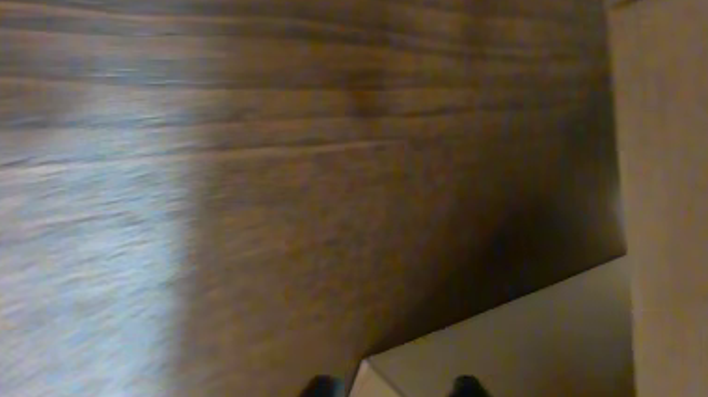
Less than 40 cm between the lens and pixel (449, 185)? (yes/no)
Yes.
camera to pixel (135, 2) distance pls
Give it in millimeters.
91
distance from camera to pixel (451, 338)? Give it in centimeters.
20.2
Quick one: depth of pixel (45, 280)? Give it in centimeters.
10.5
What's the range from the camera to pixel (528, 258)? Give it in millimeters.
227
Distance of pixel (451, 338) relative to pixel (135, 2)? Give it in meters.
0.149
